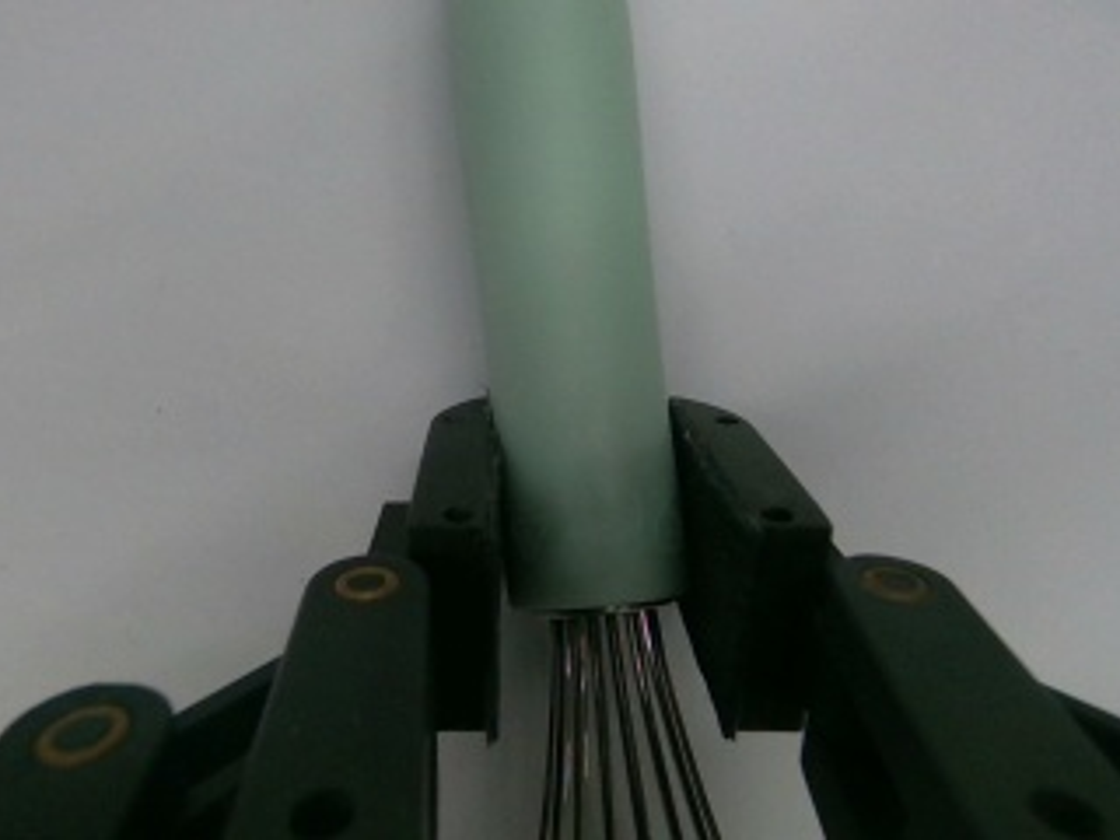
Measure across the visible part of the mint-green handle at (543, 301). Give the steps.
Physical span ≈ 2.0 cm
Edge pixels: (483, 308), (653, 291)
Span in pixels = √((653 - 483)² + (308 - 291)²) = 171 px
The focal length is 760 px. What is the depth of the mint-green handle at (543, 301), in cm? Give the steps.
Distance from the camera = focal length · physical span / span in pixels = 760 · 2.0 / 171 = 8.9 cm
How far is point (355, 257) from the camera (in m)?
0.111
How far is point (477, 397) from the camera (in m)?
0.110
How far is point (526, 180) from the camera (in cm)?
8.2
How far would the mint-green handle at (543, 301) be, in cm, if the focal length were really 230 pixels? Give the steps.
Distance from the camera = focal length · physical span / span in pixels = 230 · 2.0 / 171 = 2.7 cm
